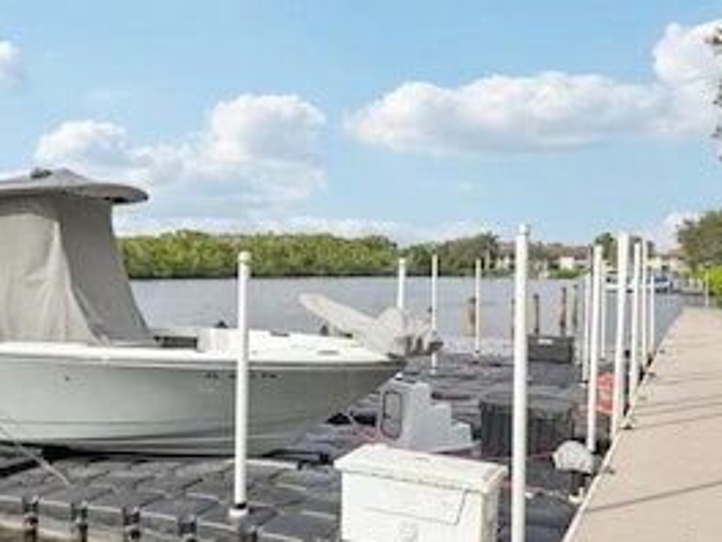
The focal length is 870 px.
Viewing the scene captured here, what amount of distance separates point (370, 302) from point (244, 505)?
43634mm

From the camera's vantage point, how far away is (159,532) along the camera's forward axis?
25.0 ft

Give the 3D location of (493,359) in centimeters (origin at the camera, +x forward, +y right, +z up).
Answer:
(1891, 288, -194)

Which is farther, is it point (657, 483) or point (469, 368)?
point (469, 368)

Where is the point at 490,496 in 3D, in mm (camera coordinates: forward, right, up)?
(5879, 875, -1522)

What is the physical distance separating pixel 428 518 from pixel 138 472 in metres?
4.41

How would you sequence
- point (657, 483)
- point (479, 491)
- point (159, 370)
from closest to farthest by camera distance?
point (479, 491) → point (657, 483) → point (159, 370)

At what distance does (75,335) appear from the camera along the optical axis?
9727mm

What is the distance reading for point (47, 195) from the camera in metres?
9.91

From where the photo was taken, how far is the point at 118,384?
926cm

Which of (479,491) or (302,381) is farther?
(302,381)

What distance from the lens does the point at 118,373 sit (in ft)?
30.2

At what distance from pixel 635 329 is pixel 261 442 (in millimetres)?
6801

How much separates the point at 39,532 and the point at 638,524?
544cm

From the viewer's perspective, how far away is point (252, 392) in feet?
30.1

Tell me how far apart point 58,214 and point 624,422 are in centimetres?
721

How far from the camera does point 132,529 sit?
7.72 meters

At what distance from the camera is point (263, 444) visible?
32.2 feet

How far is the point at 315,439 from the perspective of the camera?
1173 cm

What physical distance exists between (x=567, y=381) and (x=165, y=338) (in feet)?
24.6

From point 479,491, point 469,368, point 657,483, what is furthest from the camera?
point 469,368

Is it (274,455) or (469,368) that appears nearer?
(274,455)

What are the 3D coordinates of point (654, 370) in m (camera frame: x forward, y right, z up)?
(16.55, 5.61, -1.91)
